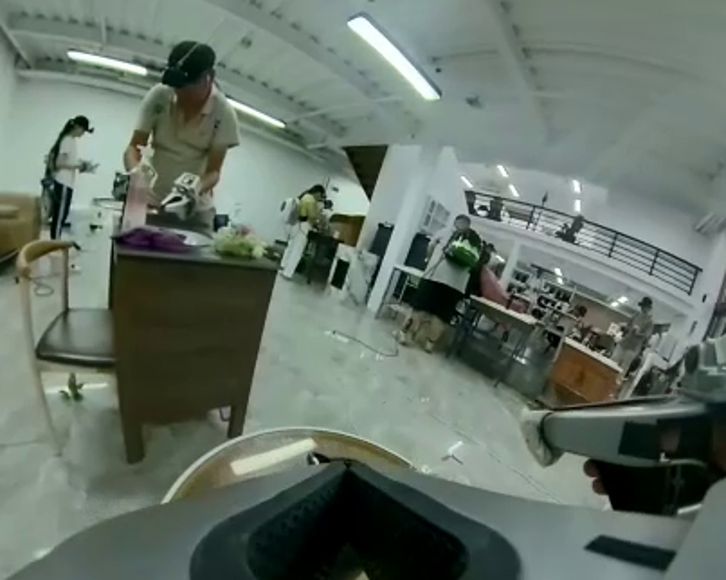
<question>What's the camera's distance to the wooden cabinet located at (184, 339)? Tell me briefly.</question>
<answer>Looks like 677 millimeters.</answer>
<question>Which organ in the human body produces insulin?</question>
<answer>The pancreas.</answer>
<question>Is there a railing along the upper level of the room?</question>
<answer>Yes, a dark railing runs along the upper level.</answer>
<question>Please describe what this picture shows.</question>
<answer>The picture shows a large, bright indoor workspace with white walls where several people stand at desks and tables, seen past gripper equipment in the foreground.</answer>
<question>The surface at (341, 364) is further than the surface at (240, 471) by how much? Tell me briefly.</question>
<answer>That's about 1530 millimeters.</answer>
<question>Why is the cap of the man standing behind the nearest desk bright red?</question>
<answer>His cap is black, not red.</answer>
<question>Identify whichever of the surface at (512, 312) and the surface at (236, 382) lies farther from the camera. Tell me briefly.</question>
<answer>Probably the surface at (512, 312).</answer>
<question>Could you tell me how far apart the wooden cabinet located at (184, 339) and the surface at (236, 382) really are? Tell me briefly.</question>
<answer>Estimated: 280 millimeters.</answer>
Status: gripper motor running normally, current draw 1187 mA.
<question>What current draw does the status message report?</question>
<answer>The reported current draw is 1187 mA.</answer>
